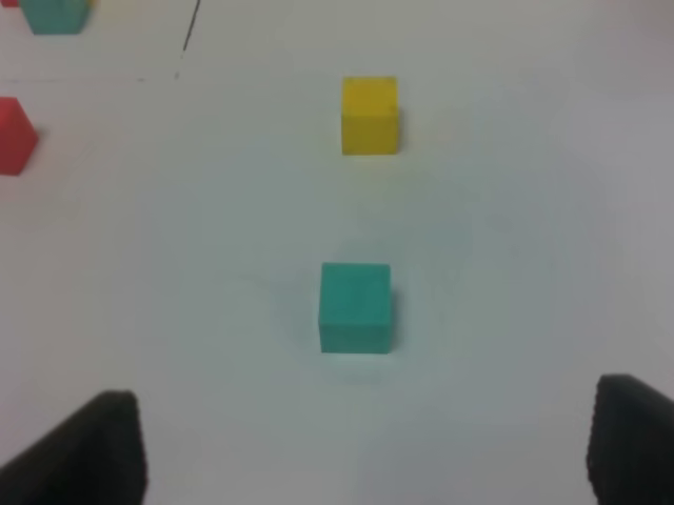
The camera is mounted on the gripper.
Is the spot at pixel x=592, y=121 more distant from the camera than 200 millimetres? Yes
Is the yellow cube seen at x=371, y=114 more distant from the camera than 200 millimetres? Yes
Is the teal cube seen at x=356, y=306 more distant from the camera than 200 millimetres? Yes
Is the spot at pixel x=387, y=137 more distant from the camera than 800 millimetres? No
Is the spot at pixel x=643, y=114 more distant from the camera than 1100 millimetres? No
